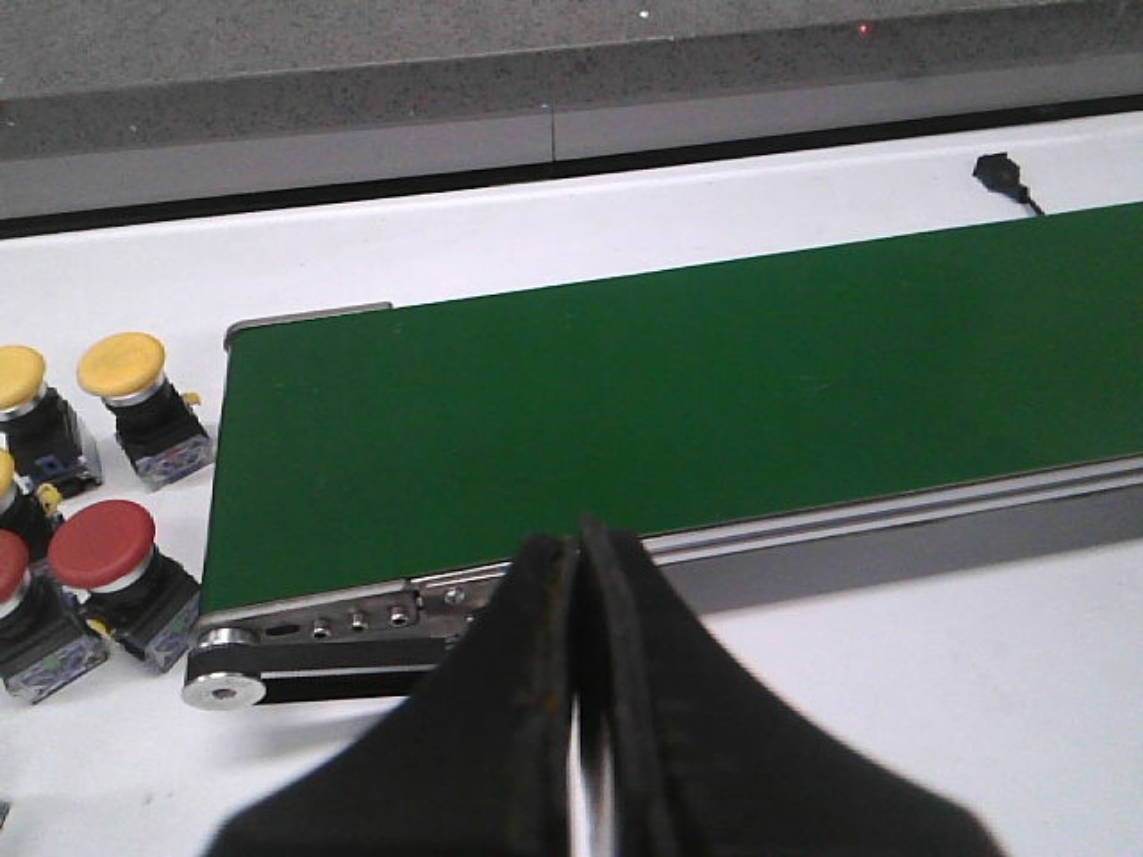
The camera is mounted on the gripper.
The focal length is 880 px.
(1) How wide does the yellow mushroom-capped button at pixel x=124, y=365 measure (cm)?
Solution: 3.8
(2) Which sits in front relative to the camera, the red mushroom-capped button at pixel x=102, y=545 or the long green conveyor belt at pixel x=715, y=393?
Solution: red mushroom-capped button
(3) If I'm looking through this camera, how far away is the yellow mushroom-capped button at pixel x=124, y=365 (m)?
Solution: 0.400
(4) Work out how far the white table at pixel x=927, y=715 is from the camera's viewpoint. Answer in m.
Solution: 0.365
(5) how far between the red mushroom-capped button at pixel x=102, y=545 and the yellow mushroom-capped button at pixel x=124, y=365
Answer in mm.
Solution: 98
